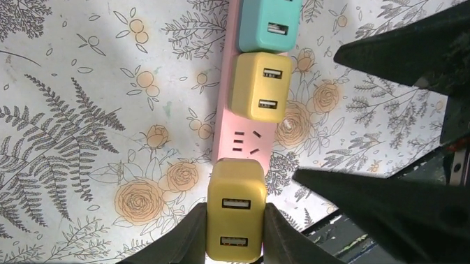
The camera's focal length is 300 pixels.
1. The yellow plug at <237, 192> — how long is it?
In the real world, the longest dimension of the yellow plug at <237, 192> is about 4.8 cm.
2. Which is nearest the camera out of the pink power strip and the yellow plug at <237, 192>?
Out of the pink power strip and the yellow plug at <237, 192>, closest to the camera is the yellow plug.
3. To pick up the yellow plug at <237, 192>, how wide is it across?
For the yellow plug at <237, 192>, the width is 2.5 cm.
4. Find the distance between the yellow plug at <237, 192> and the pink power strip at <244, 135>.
Taking depth into account, the yellow plug at <237, 192> and the pink power strip at <244, 135> are 10.9 cm apart.
